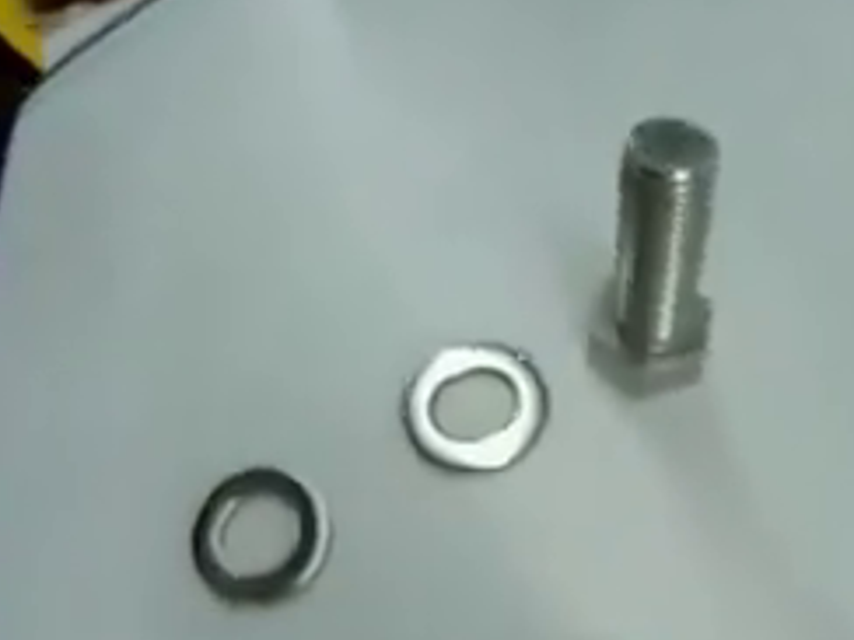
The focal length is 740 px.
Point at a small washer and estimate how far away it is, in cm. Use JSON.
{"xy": [498, 449], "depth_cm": 17.6}
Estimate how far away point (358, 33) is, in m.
0.297
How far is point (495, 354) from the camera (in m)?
0.192
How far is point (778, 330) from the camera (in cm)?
19.5
